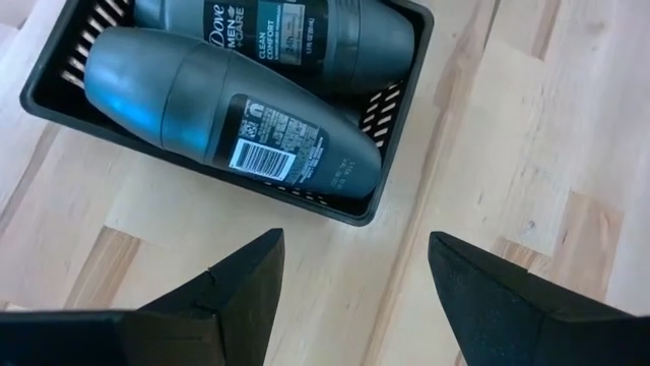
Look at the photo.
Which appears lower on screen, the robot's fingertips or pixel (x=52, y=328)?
Pixel (x=52, y=328) is lower in the frame.
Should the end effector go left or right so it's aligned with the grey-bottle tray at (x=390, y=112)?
I'd say right.
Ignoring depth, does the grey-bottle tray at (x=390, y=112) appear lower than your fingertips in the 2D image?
No.
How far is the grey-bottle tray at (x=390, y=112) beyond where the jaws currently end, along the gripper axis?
The grey-bottle tray at (x=390, y=112): 72 mm.
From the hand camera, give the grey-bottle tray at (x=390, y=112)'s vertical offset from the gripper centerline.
You need 34 mm up.
